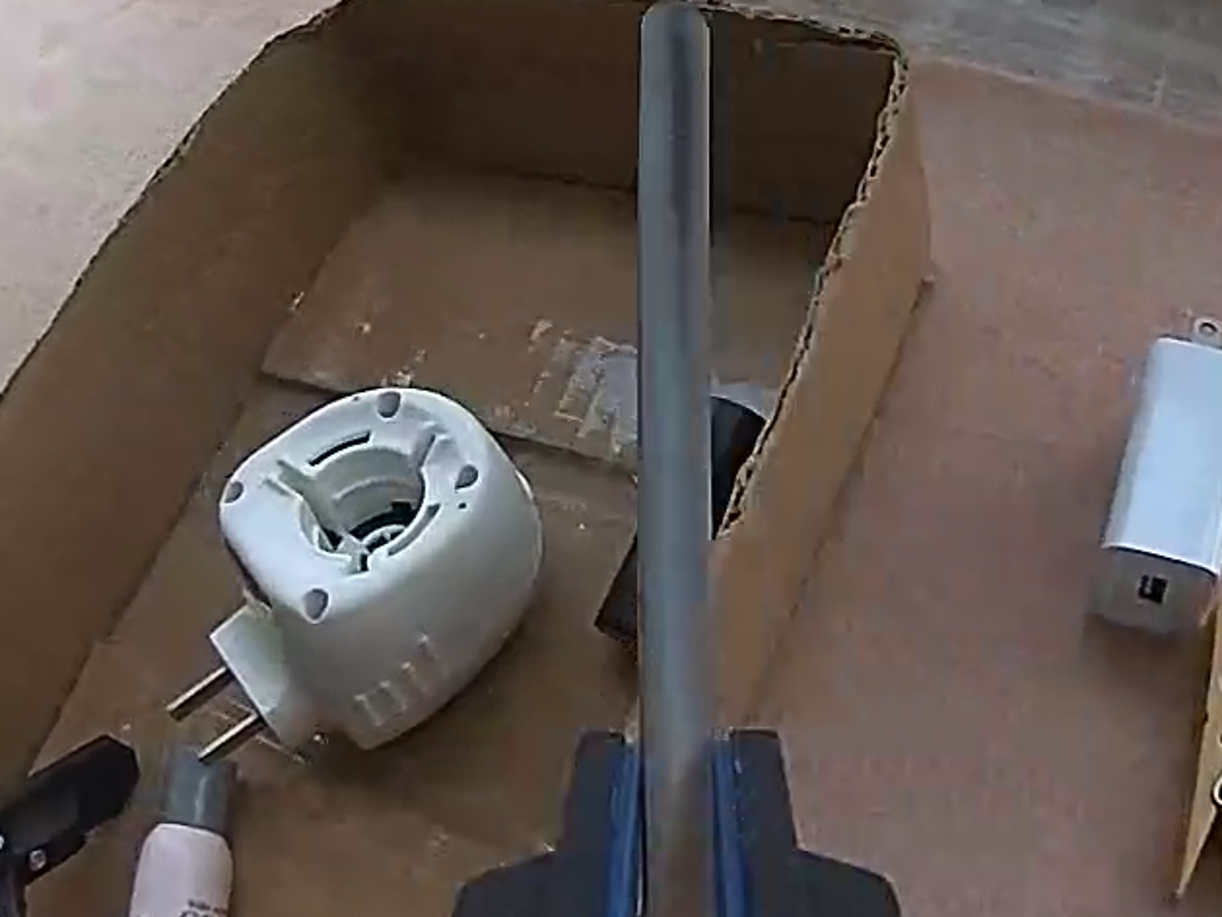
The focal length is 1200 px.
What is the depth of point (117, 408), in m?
0.27
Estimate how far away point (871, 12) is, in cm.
33.8
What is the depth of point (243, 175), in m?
0.29
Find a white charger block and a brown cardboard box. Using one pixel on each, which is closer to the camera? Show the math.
White charger block: at (393, 605), depth ≈ 20.7 cm
Brown cardboard box: at (403, 193), depth ≈ 32.7 cm
Comparison: 20.7 < 32.7
Answer: white charger block
